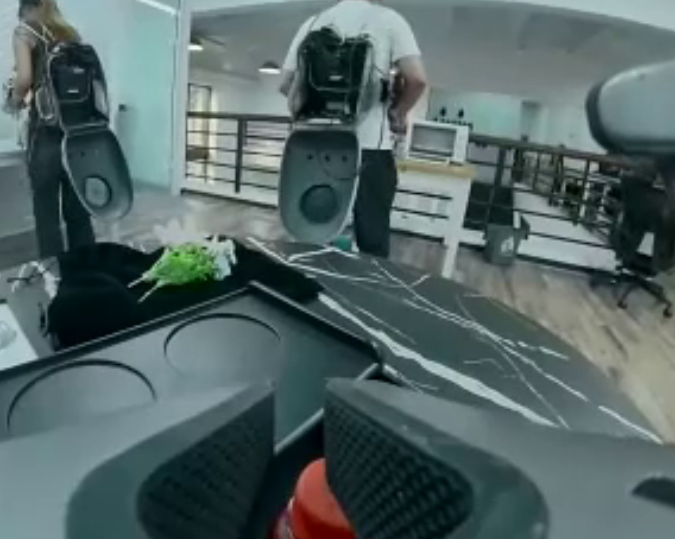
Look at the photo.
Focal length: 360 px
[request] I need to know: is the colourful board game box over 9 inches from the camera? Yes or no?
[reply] I can't find the colourful board game box in this picture.
[request] I'd like the distance from the camera to the spot at (x=262, y=93). (in inches) Answer in a sentence.
[reply] The spot at (x=262, y=93) sits 183.1 inches from the camera.
[request] How much distance lies between the box near (x=115, y=381) and the spot at (x=172, y=198), point to point (inches)? Answer in a sentence.
[reply] The distance from the box near (x=115, y=381) to the spot at (x=172, y=198) is 152.7 inches.
[request] Point to a green sprig, then give the depth in inches.
[reply] (x=181, y=262), 17.5 inches
